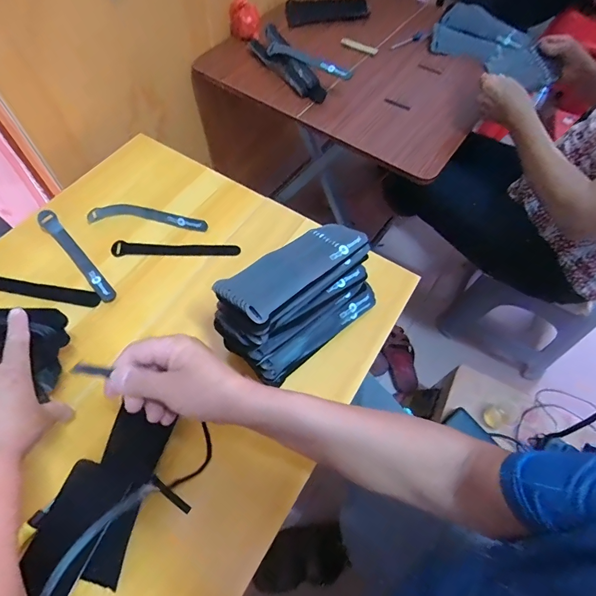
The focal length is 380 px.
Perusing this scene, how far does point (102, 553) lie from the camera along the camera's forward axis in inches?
15.79

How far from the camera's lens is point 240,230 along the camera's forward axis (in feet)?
2.27

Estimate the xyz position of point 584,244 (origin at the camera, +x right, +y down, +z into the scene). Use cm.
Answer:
(48.5, -9.1, 64.1)

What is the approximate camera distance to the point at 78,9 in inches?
23.45

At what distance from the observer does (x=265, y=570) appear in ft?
2.64

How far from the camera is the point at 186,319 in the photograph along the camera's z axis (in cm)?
55.3

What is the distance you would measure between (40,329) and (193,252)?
23.8cm

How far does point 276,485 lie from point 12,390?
1.254ft

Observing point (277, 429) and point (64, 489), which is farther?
point (64, 489)

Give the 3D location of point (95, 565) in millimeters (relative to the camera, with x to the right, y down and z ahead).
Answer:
(-210, 278, 394)

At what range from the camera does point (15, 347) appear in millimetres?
393

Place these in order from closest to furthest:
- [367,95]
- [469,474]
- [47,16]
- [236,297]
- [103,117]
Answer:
[469,474] → [236,297] → [47,16] → [103,117] → [367,95]

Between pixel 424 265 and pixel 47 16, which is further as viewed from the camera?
pixel 424 265

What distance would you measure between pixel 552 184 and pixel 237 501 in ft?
2.21

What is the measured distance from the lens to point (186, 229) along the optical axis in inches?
24.33

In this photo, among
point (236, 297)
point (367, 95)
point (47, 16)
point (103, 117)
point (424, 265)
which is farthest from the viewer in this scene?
point (424, 265)

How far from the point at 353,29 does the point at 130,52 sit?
2.047 feet

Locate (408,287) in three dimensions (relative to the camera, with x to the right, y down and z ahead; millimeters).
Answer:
(183, -17, 626)

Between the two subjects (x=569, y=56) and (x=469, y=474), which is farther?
(x=569, y=56)

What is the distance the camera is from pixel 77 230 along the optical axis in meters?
0.61

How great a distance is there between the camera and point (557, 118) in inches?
42.41

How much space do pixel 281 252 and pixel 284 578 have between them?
728 millimetres

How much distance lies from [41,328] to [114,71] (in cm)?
53.0
